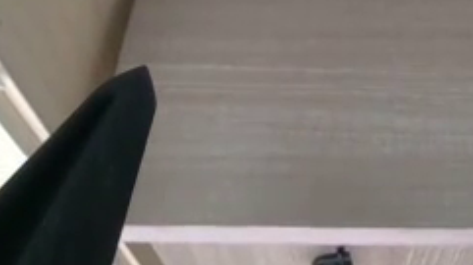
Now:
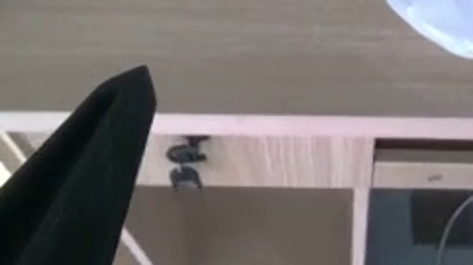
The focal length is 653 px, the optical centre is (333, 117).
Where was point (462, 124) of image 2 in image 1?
out of view
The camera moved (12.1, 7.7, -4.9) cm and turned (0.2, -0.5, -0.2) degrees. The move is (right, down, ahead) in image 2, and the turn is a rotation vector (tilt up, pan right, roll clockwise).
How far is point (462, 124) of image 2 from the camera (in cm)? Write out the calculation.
In image 1: out of view, so can't triangulate
Depth by eye ≈ 48.3 cm
